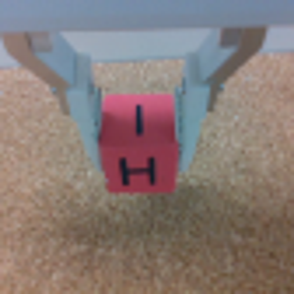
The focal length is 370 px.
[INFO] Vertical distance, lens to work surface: 19.1 cm
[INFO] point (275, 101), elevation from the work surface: 0.0 cm
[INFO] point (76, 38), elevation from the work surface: 1.7 cm
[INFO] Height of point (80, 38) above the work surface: 1.7 cm
